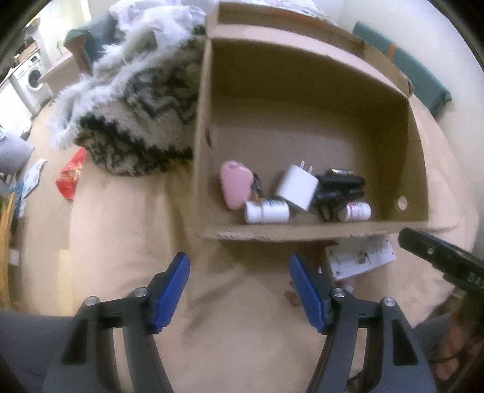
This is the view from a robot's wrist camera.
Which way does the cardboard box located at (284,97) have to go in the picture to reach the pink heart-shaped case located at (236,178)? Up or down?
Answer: down
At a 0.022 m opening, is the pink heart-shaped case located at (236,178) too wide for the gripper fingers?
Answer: yes
